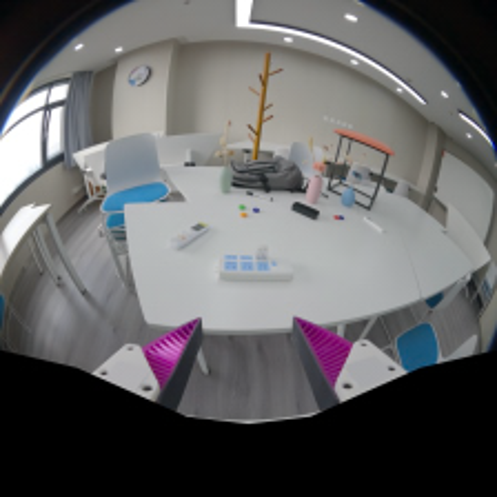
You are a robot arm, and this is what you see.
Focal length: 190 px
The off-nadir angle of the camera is 51°.
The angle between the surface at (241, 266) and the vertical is 89°.
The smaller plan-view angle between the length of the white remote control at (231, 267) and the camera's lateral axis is 3°.
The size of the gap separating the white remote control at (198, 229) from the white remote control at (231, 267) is 15.1 centimeters.
